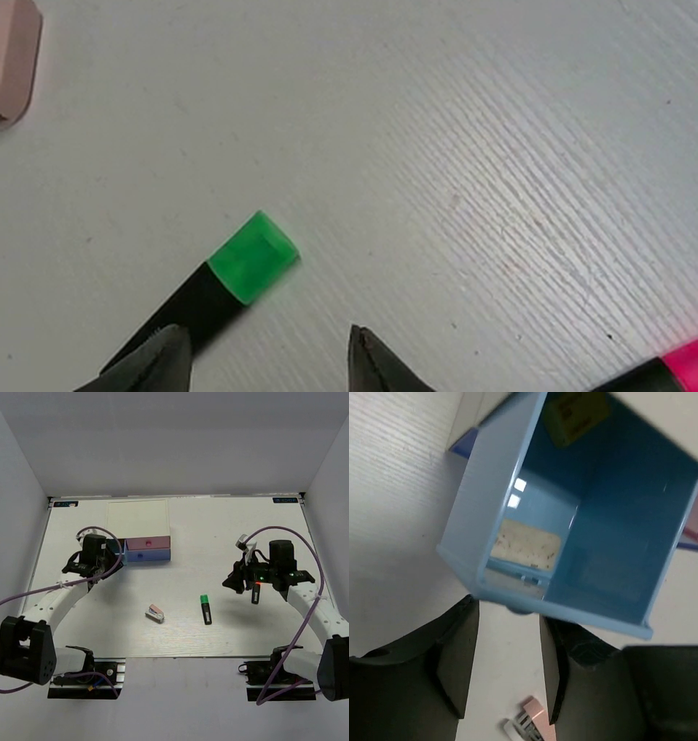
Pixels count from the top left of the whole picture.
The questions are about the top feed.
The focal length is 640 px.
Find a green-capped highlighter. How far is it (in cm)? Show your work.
Pixel: (254, 257)
Endpoints: (180, 286), (220, 329)
Apparent size = √((220 - 180)² + (329 - 286)²) = 59 px
Actual size ≈ 2.5 cm
Distance from the camera = focal length · actual size / apparent size = 640 · 2.5 / 59 = 27.1 cm
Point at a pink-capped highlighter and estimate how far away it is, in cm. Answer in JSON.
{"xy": [686, 384], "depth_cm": 21.7}
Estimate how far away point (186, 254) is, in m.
0.293
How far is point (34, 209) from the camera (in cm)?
31.9
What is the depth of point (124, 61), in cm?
31.8
